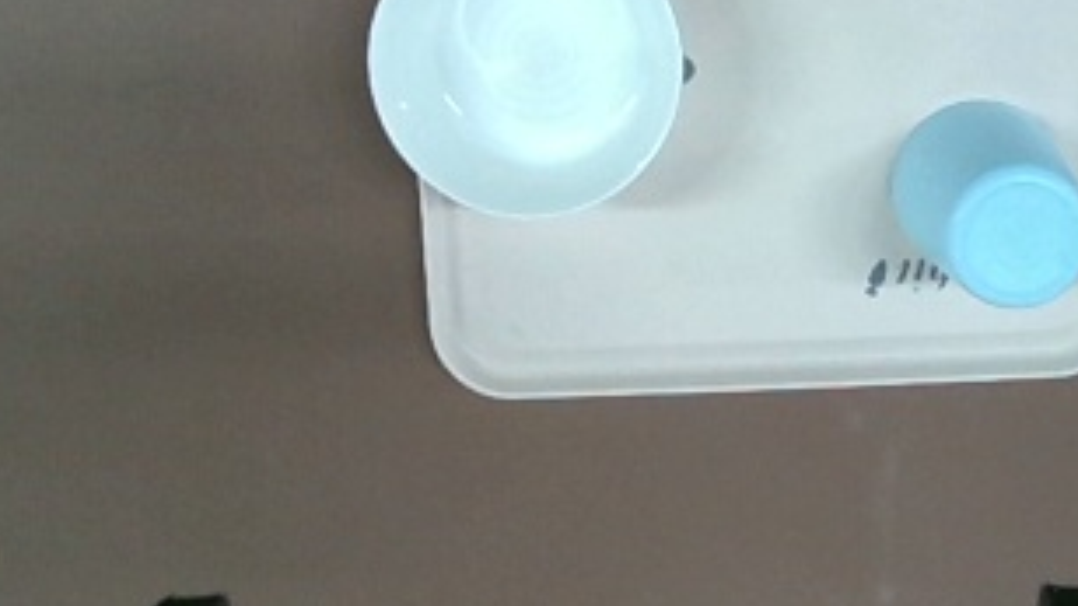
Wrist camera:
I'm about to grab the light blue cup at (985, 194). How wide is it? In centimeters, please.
6.4

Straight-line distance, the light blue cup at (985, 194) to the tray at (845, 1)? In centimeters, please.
11.3

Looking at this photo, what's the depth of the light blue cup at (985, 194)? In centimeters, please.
49.7

